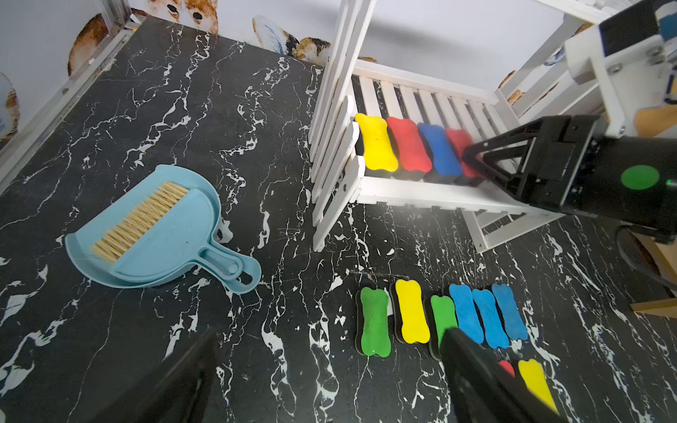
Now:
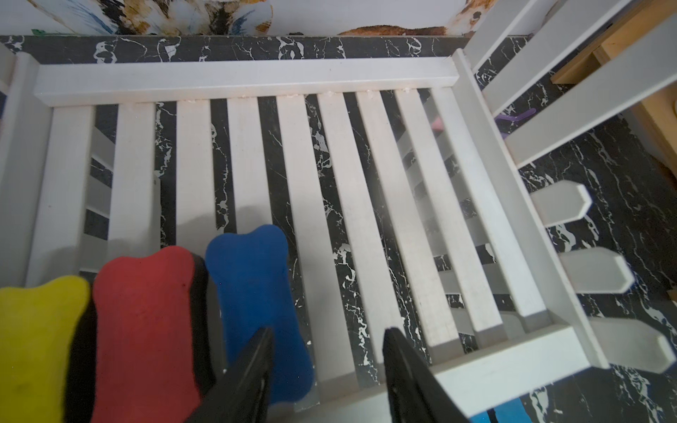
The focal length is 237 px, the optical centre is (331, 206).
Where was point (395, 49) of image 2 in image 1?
hidden
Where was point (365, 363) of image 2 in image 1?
[418, 263]
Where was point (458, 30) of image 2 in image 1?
hidden
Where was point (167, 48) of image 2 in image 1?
[316, 69]
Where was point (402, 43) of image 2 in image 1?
hidden
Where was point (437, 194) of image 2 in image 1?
hidden
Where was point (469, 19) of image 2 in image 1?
hidden
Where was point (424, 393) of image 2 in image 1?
on the gripper
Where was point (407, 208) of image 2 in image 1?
hidden
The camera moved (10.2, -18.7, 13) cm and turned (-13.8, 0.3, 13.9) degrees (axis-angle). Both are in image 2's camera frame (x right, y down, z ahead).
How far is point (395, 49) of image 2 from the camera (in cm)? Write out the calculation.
Same point in image 1: hidden, so can't triangulate
Estimated depth ≈ 38.7 cm
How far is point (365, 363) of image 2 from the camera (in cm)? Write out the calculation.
Same point in image 1: (418, 263)
Lens distortion: small, but non-square pixels can throw off triangulation
Estimated depth ≈ 23.7 cm
